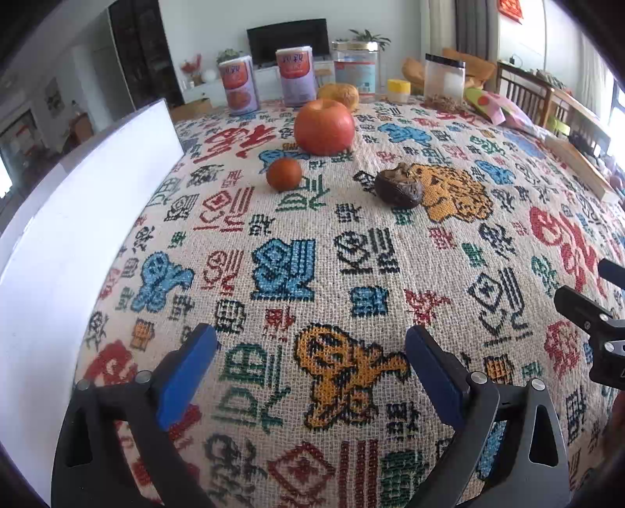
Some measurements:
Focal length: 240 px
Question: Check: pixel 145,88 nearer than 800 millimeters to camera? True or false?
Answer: false

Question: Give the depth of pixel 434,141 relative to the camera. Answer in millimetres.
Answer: around 266 millimeters

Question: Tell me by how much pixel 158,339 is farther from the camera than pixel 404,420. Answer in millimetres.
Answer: around 40 millimeters

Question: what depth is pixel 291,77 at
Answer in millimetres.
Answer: around 340 millimeters

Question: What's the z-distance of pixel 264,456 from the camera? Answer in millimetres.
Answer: around 88 millimeters

